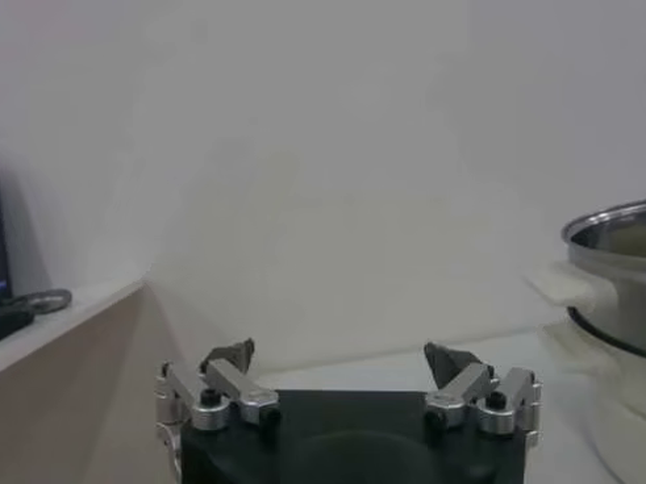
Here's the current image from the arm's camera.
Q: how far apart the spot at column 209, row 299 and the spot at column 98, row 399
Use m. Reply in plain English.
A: The real-world distance between the spot at column 209, row 299 and the spot at column 98, row 399 is approximately 0.307m.
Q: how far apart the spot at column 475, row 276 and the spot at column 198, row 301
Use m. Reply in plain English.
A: The real-world distance between the spot at column 475, row 276 and the spot at column 198, row 301 is approximately 0.476m.
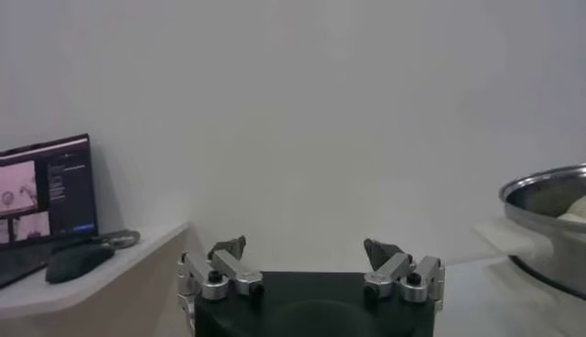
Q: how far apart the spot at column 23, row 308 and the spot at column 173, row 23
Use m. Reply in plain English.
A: The real-world distance between the spot at column 23, row 308 and the spot at column 173, row 23 is approximately 0.622m.
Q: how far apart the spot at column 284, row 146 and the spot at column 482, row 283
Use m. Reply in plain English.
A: The real-world distance between the spot at column 284, row 146 and the spot at column 482, row 283 is approximately 0.487m.
